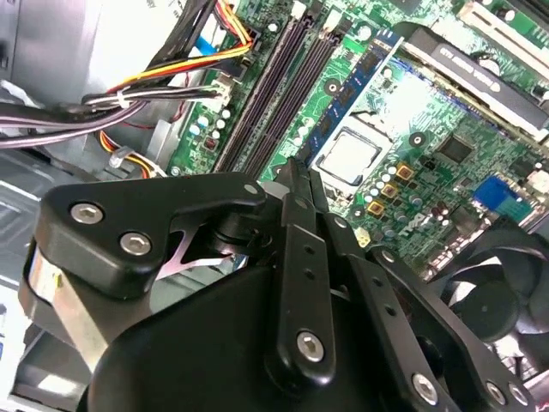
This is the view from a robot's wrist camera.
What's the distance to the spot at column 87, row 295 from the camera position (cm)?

7.1 cm

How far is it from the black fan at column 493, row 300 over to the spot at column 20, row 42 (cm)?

36.6 cm

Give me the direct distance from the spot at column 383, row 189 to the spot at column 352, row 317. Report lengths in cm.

19.2 cm

